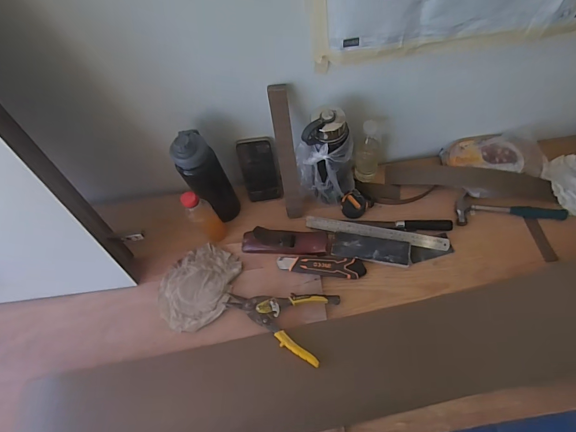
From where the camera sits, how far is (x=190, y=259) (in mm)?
813

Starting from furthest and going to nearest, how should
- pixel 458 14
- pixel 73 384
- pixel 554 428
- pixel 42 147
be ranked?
1. pixel 554 428
2. pixel 73 384
3. pixel 42 147
4. pixel 458 14

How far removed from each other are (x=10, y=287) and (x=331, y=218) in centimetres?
74.2

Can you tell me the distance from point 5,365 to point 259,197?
25.05 inches

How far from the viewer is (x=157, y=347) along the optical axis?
742mm

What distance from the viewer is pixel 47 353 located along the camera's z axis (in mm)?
795

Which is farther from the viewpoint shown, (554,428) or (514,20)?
(554,428)

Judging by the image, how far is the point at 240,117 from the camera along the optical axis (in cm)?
74.2

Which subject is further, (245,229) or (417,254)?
(245,229)

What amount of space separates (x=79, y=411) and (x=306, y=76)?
0.781m

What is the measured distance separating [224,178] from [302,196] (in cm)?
19.0

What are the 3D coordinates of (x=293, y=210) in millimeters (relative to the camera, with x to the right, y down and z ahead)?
(16, -14, 812)

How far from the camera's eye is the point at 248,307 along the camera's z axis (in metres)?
0.740

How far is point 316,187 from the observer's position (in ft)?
2.466

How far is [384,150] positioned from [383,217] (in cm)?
16.7

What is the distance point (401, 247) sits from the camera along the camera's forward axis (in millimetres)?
756

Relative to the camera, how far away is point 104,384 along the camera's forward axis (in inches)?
28.30

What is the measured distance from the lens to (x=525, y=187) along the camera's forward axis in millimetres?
766

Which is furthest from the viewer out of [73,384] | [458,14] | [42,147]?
[73,384]

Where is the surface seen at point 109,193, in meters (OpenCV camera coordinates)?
(-0.370, -0.048, 0.773)

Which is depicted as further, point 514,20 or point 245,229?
point 245,229

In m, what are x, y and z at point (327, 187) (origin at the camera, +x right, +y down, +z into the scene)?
(0.089, -0.063, 0.747)

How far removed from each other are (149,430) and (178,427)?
0.050 meters
